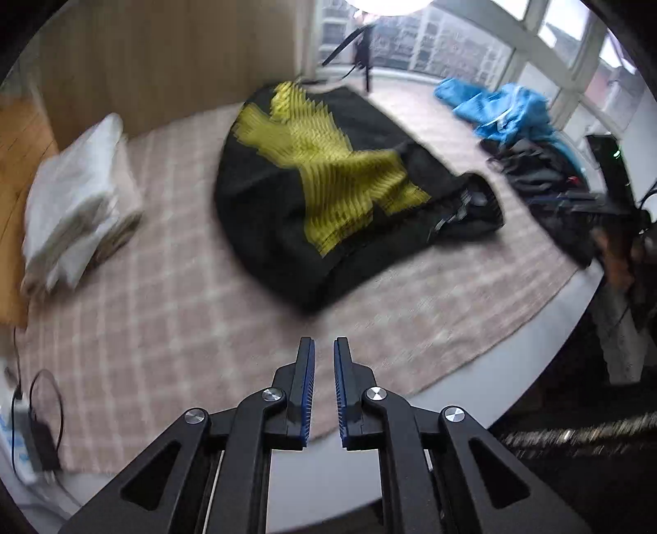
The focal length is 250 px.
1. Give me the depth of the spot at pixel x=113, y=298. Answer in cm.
23.4 cm
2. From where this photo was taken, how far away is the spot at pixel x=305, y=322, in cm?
25.2 cm
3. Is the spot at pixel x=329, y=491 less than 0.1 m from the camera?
no
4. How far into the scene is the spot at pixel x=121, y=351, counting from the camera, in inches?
8.3 in
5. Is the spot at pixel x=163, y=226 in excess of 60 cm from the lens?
no
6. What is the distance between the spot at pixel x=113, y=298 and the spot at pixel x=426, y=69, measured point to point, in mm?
1045 mm
